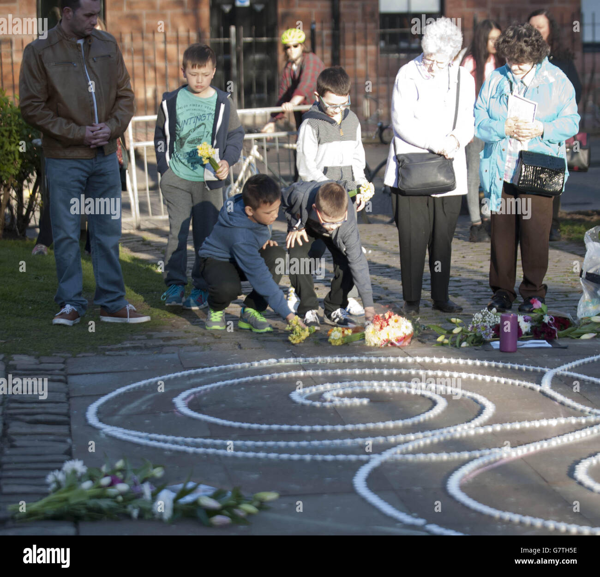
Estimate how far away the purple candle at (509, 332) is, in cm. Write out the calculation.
Opposite edges: (509, 313), (508, 352)
Physical size ~ 25.2 cm
Apparent size = sqrt((509 - 508)**2 + (352 - 313)**2) = 39 px
Focal length ~ 920 px
Distance = focal length * physical size / apparent size = 920 * 25.2 / 39 = 594.5 cm
